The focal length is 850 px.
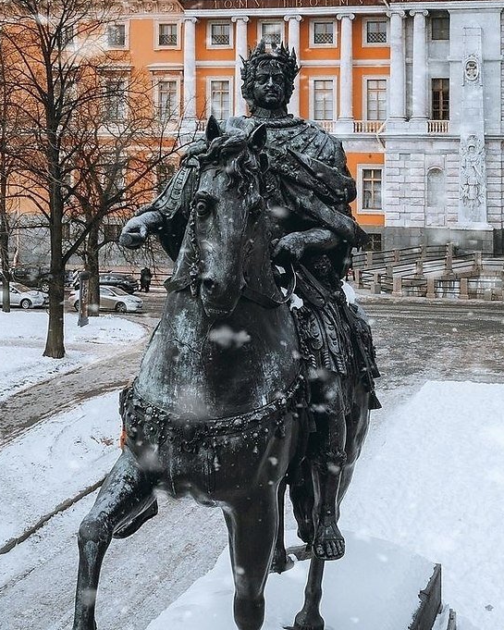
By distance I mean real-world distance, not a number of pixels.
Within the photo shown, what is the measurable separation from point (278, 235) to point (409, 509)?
22.3 feet

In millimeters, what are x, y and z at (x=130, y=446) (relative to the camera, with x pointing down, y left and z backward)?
(688, 635, -4521)

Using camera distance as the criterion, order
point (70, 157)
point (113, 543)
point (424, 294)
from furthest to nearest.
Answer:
point (424, 294), point (70, 157), point (113, 543)

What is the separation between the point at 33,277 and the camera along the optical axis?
101ft

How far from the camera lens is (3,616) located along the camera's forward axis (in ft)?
27.7

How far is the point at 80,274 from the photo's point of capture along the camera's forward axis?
30.9m

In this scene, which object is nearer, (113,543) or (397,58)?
(113,543)

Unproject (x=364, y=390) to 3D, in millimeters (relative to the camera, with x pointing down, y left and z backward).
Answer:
(541, -806, -6105)

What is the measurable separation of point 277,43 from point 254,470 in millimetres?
2936

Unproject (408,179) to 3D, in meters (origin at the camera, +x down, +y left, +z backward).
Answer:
(-7.87, -9.06, -49.11)

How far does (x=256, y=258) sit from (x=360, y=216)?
156ft

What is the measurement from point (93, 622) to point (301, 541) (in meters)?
3.72

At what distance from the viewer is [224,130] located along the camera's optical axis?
4671 mm

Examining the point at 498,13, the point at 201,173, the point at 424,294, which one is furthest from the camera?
the point at 498,13

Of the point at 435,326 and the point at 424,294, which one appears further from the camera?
the point at 424,294

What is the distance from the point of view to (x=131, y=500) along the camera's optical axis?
14.7 ft

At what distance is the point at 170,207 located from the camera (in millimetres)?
4682

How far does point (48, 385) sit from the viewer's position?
1967 cm

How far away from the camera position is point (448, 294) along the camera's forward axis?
38.7 metres

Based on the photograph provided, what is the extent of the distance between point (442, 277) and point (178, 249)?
3646 centimetres

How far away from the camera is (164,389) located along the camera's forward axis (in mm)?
4410

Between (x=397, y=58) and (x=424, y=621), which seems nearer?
(x=424, y=621)

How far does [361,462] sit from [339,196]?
324 inches
